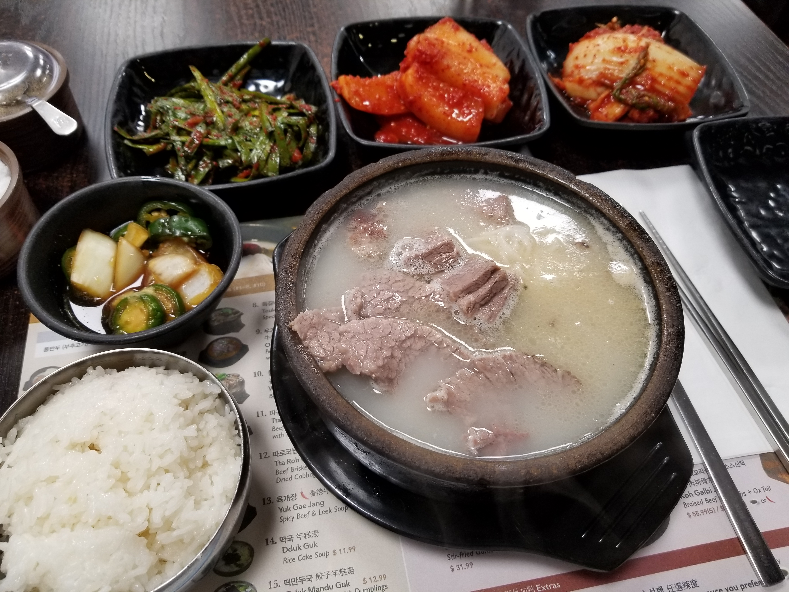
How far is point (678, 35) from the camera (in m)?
0.429
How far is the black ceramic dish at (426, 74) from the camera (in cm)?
43.0
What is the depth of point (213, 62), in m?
0.383
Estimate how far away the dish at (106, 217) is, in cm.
32.6
